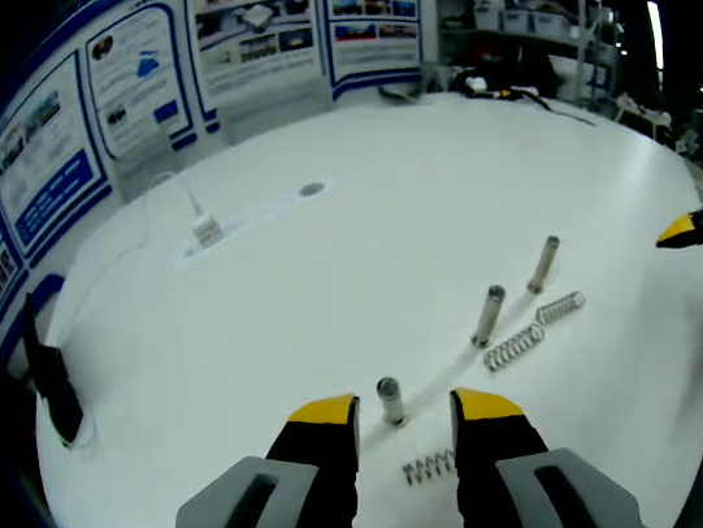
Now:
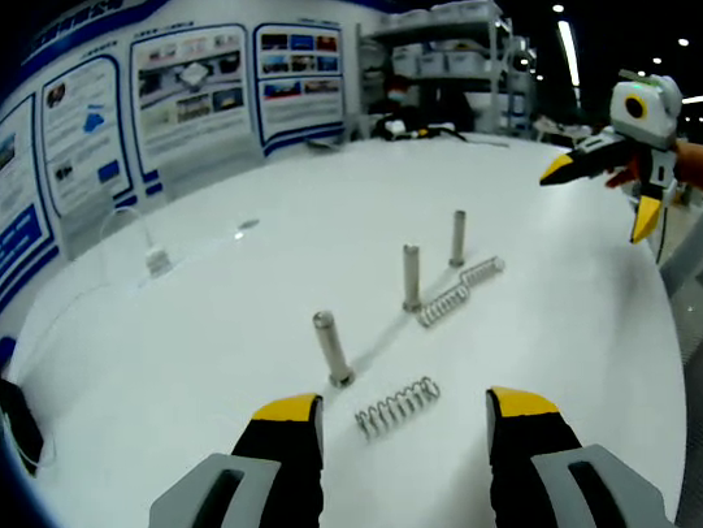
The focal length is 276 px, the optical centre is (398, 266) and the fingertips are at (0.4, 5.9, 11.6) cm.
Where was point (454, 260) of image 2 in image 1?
[533, 284]
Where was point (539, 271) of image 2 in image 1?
[617, 315]
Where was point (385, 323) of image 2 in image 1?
[449, 358]
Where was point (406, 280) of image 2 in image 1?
[481, 320]
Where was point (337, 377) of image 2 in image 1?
[391, 418]
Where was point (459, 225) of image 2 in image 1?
[548, 254]
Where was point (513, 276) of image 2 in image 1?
[592, 318]
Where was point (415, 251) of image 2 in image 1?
[499, 293]
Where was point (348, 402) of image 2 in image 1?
[398, 448]
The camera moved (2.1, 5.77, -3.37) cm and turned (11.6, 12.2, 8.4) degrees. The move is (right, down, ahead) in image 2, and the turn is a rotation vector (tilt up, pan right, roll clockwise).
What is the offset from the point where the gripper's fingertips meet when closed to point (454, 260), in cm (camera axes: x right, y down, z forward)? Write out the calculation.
Match in image 1: (533, 284)
Lens distortion: small
Corrected for the turn = (533, 284) rotated by (-11.6, -12.2, -8.4) degrees = (474, 323)
Disparity in y = 323 - 260 = 63 px
Pixels from centre = 323 - 266 = 57 px
Depth = (focal length * move down - pixels from centre * move ahead) / disparity = (276 * 5.77 - 57 * (-3.37)) / 63 = (1592.52 - (-192.09)) / 63 = 1784.61 / 63 = 28.3 cm
Right of the camera = (x - centre x) * depth / focal length = (454 - 398) * 28.3 / 276 = 5.7 cm
Down from the camera = (y - centre y) * depth / focal length = (260 - 266) * 28.3 / 276 = -0.6 cm
From the fingertips = (right, down, depth) - fingertips = (5.7, -0.6, 28.3) - (0.4, 5.9, 11.6) = (5.3, -6.5, 16.7) cm
Is that point where the fingertips would close? no
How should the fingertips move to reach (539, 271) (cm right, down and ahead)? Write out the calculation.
Match in image 1: (617, 315)
Lens distortion: large, but it mostly cancels out here
Corrected for the turn = (617, 315) rotated by (-11.6, -12.2, -8.4) degrees = (549, 338)
Disparity in y = 338 - 271 = 67 px
Pixels from centre = 338 - 266 = 72 px
Depth = (focal length * move down - pixels from centre * move ahead) / disparity = (276 * 5.77 - 72 * (-3.37)) / 67 = (1592.52 - (-242.64)) / 67 = 1835.16 / 67 = 27.4 cm
Right of the camera ≈ 15.5 cm
Down from the camera ≈ 0.5 cm
From the fingertips = (right, down, depth) - fingertips = (15.5, 0.5, 27.4) - (0.4, 5.9, 11.6) = (15.1, -5.4, 15.8) cm
Is that point where the fingertips would close? no
